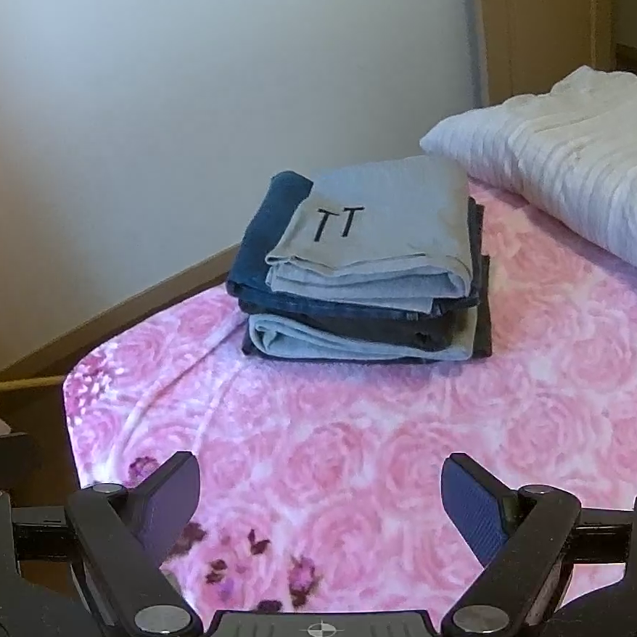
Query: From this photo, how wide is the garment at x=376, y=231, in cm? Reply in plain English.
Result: roughly 20.9 cm
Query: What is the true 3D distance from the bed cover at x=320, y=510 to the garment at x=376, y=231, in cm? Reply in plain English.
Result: Around 30.3 cm, point to point.
